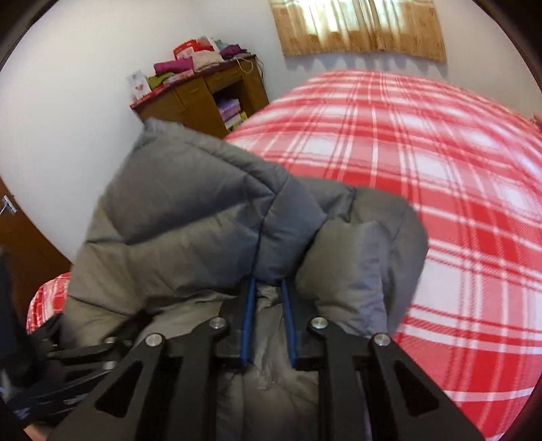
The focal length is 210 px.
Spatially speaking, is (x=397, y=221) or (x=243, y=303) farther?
(x=397, y=221)

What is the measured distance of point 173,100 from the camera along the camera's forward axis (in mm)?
1069

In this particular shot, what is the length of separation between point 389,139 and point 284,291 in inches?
11.07

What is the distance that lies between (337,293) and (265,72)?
228.2 centimetres

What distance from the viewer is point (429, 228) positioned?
14.4 centimetres

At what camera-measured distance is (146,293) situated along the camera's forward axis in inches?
4.52

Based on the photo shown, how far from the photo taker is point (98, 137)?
1.066 m

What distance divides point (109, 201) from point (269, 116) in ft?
1.303

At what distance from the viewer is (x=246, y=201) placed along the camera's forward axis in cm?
10.2

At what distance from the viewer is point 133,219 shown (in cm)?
11.0

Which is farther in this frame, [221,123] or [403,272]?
[221,123]

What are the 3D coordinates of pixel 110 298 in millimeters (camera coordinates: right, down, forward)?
(-111, 49, 114)

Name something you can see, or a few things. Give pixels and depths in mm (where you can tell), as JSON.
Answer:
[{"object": "sheet", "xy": [440, 170]}, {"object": "jacket", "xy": [189, 217], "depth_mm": 103}]

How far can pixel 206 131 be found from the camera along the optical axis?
4.418 ft

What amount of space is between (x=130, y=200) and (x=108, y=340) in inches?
3.64

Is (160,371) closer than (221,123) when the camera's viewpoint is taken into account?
Yes

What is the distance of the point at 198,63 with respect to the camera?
1185 mm

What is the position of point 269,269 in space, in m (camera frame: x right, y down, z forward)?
(0.003, 0.020, 0.108)
